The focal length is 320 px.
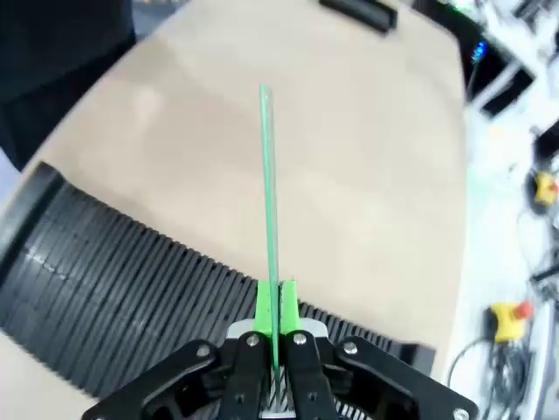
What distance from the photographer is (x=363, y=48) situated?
554mm

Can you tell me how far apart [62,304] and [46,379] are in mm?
82

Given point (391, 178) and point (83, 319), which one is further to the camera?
point (391, 178)

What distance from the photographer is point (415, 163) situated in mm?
462

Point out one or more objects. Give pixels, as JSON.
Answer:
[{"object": "PCB", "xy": [267, 202]}]

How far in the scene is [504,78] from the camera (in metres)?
1.478

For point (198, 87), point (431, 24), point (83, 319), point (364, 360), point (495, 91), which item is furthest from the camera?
point (495, 91)

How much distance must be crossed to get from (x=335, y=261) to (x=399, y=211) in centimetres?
12.8

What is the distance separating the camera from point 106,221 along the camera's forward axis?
286mm

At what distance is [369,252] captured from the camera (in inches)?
14.84

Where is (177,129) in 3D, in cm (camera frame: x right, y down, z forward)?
(-12.8, -10.6, 37.5)

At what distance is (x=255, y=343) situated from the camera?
106mm

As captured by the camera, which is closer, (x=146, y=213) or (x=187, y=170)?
(x=146, y=213)

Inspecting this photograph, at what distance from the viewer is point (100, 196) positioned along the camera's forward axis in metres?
0.316

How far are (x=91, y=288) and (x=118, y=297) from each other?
0.094 ft

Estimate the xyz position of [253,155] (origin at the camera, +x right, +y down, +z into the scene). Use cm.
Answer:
(-3.2, -7.4, 38.8)

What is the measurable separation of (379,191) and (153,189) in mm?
291

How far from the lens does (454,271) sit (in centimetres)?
40.2
